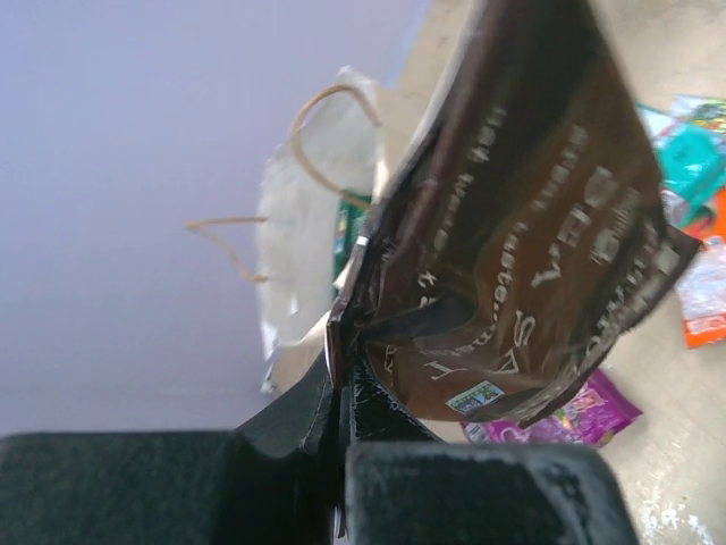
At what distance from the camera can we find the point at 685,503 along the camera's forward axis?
0.429m

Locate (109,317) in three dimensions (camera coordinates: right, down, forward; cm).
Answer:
(-39.4, 6.2, 66.6)

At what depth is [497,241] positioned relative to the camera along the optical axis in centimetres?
14.8

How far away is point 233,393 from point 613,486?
2.936ft

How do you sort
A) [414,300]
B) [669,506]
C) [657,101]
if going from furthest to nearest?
1. [657,101]
2. [669,506]
3. [414,300]

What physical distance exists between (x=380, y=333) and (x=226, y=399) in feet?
2.529

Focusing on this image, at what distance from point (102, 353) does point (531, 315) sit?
0.705 meters

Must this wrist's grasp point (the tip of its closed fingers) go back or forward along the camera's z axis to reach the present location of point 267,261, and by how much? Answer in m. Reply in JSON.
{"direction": "forward", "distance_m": 0.375}

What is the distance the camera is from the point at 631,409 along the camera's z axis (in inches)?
17.86

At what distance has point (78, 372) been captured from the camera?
26.30 inches

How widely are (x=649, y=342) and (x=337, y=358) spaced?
477 millimetres

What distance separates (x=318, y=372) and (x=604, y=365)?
1.578 ft

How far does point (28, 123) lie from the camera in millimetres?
528

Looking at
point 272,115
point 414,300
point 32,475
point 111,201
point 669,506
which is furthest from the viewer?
point 272,115

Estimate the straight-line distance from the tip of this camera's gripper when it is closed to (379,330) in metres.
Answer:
0.020

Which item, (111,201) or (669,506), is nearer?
(669,506)

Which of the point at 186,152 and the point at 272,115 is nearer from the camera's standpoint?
the point at 186,152

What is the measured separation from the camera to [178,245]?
69.3 cm

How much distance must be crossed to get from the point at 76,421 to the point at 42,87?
43.5 cm

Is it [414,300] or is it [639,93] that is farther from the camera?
[639,93]

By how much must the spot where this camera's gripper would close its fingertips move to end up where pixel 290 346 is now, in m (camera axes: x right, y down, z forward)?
(-0.075, 0.051, 0.328)

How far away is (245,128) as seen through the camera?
27.12 inches

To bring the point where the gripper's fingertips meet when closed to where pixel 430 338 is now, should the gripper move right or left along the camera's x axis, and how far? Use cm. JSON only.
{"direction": "right", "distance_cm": 2.9}

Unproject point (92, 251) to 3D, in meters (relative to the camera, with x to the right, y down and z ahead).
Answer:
(-0.390, -0.035, 0.618)

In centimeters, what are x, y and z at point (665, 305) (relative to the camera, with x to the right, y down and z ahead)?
(31.8, 3.2, 46.8)

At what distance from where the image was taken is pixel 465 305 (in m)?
0.152

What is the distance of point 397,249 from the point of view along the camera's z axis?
0.122 m
